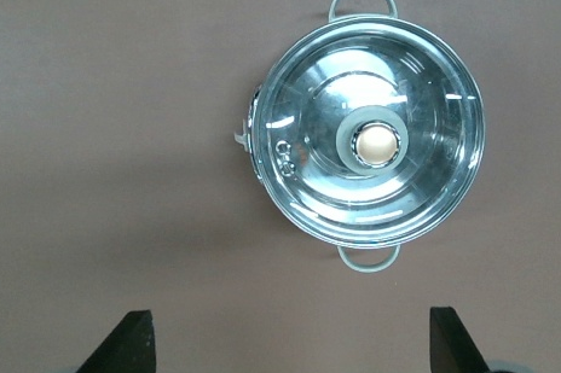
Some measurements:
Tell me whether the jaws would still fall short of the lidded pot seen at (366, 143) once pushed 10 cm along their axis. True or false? true
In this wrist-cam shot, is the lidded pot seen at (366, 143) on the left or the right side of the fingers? right
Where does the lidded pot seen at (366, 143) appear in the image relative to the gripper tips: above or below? above
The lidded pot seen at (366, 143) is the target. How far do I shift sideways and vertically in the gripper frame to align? right by 5.3 cm, up by 3.2 cm
